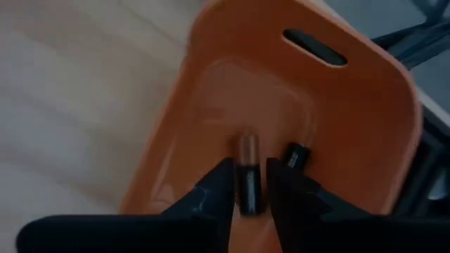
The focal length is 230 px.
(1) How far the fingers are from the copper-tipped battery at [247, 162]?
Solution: About 0.024 metres straight-line.
